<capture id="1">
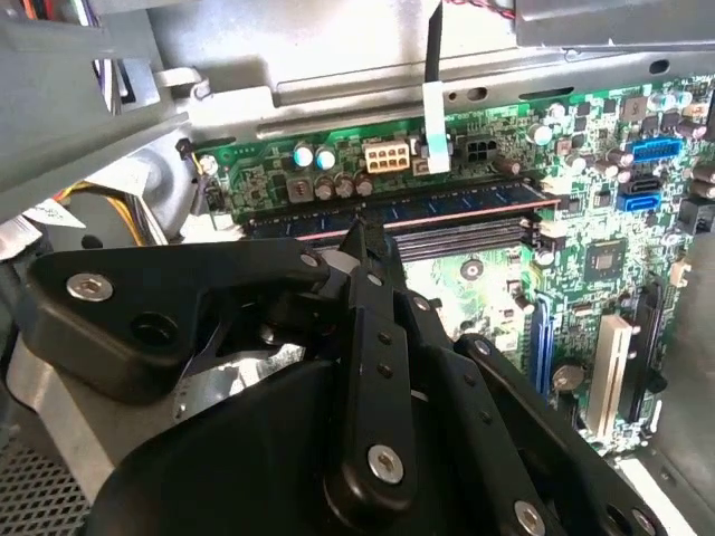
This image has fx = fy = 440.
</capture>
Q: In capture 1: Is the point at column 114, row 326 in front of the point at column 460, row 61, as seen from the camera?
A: yes
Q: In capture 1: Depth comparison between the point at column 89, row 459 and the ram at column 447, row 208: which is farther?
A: the ram at column 447, row 208
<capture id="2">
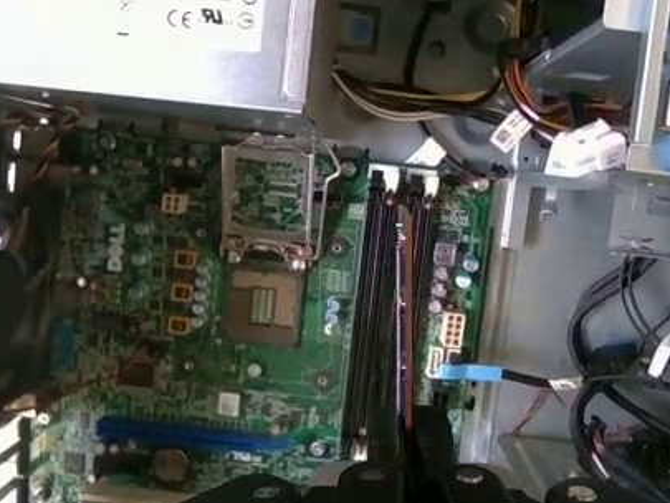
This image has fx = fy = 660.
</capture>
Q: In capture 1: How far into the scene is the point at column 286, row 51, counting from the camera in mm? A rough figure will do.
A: 193 millimeters
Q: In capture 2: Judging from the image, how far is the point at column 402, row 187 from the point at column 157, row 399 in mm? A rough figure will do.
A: 181 millimeters
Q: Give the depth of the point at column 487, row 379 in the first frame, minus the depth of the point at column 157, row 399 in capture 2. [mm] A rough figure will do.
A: -267 millimeters
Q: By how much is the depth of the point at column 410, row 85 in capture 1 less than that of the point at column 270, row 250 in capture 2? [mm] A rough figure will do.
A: 157 millimeters
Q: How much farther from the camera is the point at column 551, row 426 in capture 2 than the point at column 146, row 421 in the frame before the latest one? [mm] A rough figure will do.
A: 317 millimeters
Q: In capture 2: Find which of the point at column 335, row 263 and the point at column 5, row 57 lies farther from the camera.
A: the point at column 335, row 263
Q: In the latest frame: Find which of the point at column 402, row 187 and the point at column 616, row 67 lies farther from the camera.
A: the point at column 402, row 187
